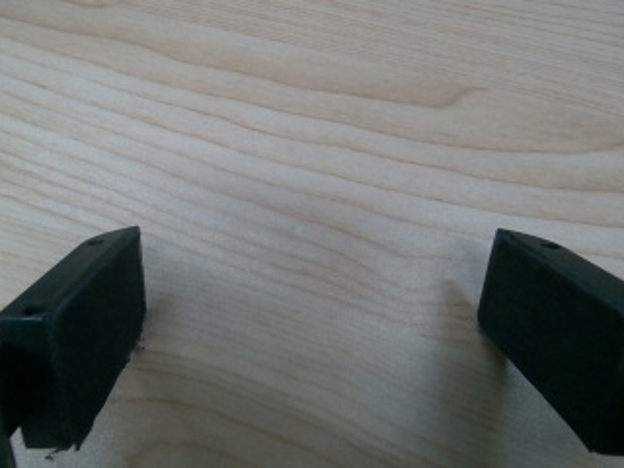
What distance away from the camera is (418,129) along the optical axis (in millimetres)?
133

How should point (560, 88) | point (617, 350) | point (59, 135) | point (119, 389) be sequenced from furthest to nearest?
point (560, 88), point (59, 135), point (119, 389), point (617, 350)

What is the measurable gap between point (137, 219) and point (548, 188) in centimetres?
11.6

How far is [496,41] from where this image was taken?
15.4cm

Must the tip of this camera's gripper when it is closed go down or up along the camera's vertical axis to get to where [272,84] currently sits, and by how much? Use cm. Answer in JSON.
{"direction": "up", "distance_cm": 5.5}

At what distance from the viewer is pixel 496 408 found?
0.327ft

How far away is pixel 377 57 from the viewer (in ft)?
0.481

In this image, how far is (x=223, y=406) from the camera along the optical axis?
94 mm

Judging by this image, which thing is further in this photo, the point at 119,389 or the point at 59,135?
the point at 59,135

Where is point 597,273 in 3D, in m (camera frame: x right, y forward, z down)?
(0.047, 0.074, 0.007)

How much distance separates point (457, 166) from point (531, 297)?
0.057m

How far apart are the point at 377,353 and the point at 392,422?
15mm

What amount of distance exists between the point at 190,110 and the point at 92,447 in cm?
9.6

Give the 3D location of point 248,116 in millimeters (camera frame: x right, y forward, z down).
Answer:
(-20, 131, -37)

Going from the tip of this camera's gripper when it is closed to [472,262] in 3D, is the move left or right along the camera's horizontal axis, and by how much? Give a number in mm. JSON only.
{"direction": "right", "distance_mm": 44}

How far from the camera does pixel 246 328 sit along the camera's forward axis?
0.102 metres

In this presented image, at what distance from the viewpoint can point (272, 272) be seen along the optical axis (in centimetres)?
10.9

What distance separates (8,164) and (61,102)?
0.026 meters

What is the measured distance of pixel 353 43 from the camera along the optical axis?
149 millimetres

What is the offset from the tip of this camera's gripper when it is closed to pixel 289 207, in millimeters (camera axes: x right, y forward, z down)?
(-4, 5, -14)

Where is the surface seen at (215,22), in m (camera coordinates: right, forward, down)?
(-0.035, 0.150, -0.076)

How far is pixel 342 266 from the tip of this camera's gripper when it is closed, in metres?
0.010

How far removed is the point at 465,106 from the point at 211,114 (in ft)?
0.262

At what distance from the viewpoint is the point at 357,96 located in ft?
0.451

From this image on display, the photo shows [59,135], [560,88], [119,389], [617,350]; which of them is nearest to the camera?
[617,350]

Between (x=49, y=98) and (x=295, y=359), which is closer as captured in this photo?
(x=295, y=359)
